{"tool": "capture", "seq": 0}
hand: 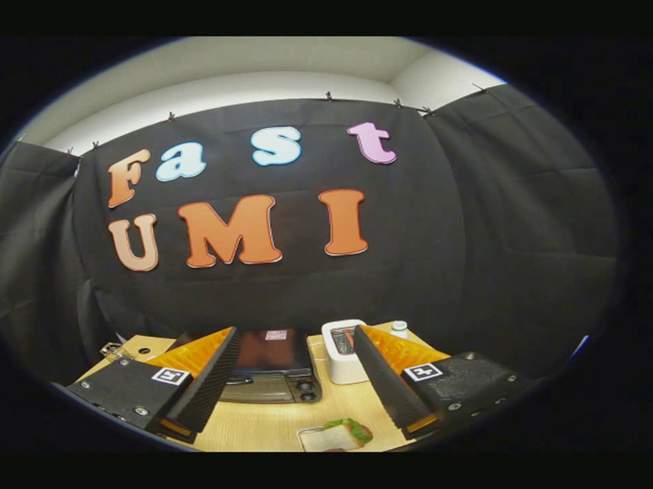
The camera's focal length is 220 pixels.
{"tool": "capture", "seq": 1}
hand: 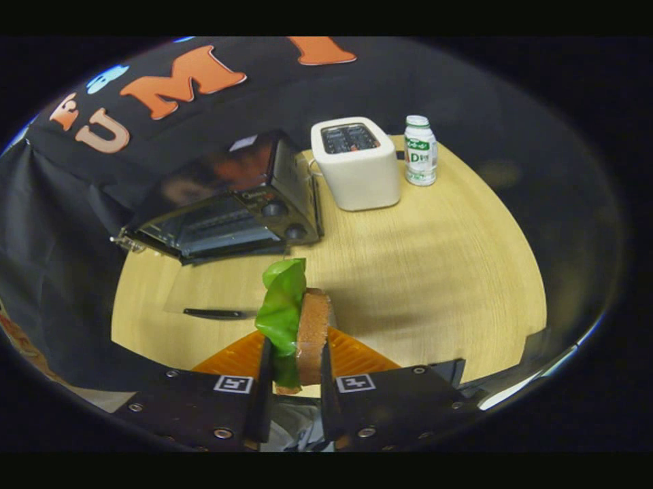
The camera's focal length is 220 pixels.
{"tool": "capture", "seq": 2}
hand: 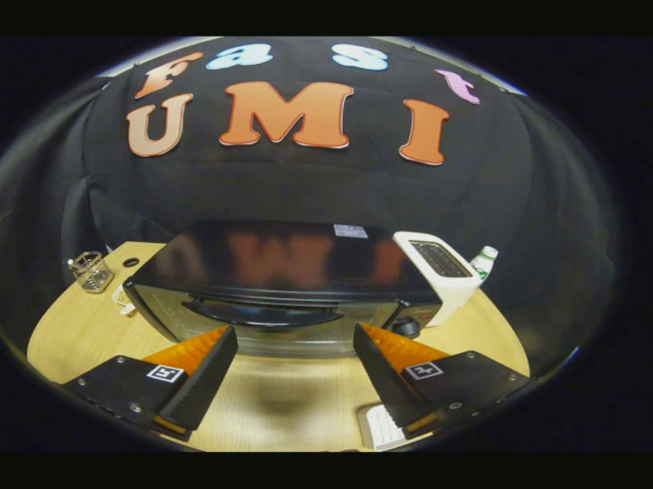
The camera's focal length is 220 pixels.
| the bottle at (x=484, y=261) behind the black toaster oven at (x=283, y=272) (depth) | 0.133 m. |
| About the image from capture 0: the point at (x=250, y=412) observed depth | 0.311 m. |
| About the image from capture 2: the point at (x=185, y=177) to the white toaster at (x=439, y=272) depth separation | 0.248 m. |
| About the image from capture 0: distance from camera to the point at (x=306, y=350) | 0.416 m. |
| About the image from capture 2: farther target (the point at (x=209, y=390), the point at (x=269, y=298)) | The point at (x=269, y=298). |
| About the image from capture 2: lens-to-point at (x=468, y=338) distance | 0.382 m. |
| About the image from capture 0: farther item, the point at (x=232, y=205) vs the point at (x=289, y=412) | The point at (x=232, y=205). |
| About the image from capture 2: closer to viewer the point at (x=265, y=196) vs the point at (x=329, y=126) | The point at (x=329, y=126). |
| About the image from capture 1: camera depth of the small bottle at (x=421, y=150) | 0.333 m. |
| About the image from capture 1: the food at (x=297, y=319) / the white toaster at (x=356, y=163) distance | 0.258 m. |
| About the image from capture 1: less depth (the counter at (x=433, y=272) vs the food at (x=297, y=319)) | The food. |
